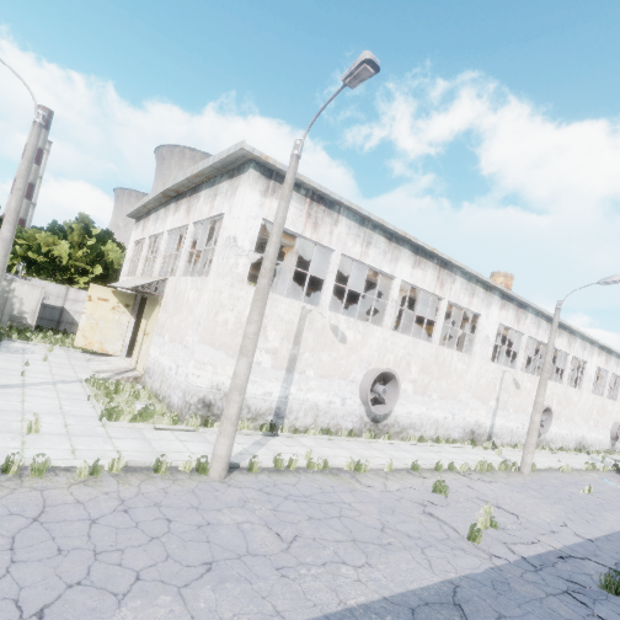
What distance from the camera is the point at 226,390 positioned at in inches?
575

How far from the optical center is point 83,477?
8020 mm

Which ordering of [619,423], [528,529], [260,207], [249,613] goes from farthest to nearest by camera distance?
[619,423]
[260,207]
[528,529]
[249,613]

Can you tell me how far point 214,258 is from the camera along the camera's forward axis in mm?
15123

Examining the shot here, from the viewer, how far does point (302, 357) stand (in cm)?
1651

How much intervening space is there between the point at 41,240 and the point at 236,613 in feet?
105

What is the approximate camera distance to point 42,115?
12.5m

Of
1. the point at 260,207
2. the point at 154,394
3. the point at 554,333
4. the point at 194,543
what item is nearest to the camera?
the point at 194,543

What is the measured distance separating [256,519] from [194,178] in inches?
606

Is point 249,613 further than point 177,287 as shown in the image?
No

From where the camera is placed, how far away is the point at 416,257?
20.3 meters

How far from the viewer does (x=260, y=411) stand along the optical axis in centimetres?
1550

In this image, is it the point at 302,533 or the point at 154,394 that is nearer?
the point at 302,533

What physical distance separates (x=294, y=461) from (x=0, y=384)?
10437 mm

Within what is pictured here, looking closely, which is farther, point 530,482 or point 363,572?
point 530,482

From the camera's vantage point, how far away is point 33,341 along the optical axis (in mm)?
23111

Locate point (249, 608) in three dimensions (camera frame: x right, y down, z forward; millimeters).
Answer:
(-861, 4204, 5423)

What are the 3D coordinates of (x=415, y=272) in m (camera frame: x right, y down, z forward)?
(5.39, -1.92, 20.32)

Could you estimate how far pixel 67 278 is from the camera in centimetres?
3172

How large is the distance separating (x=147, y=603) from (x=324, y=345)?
12624mm

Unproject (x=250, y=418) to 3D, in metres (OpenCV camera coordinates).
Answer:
(-2.34, 4.26, 15.26)

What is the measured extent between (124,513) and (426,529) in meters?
7.03

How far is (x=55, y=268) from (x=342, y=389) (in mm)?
26268
